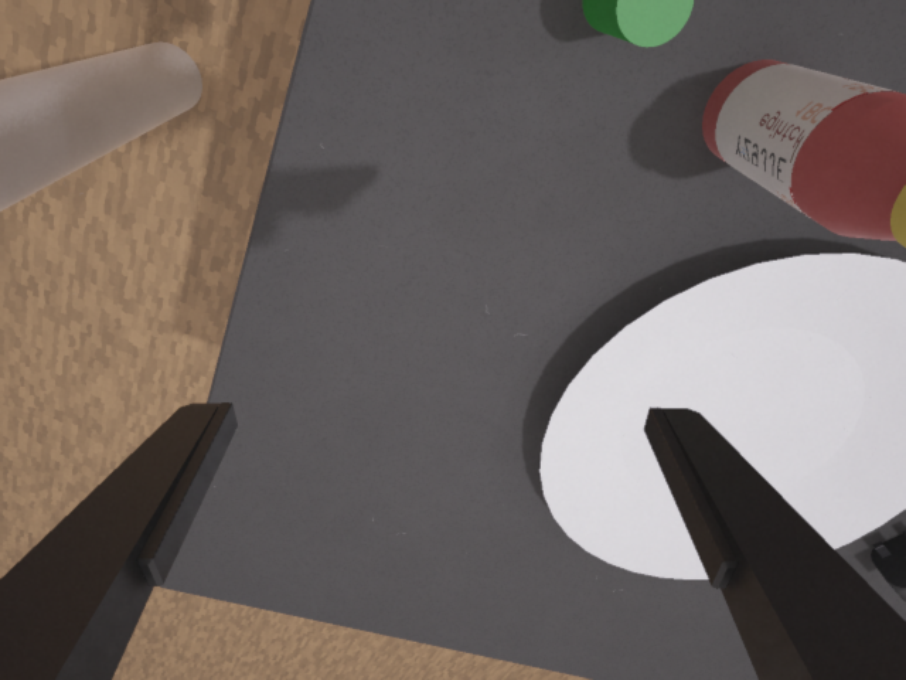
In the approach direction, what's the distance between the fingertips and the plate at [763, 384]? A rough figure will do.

roughly 20 cm

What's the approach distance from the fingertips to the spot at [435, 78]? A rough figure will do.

roughly 20 cm

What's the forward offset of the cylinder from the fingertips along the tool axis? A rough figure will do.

roughly 14 cm

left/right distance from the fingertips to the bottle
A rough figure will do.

12 cm to the right

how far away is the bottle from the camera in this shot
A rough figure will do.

roughly 18 cm

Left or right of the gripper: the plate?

right

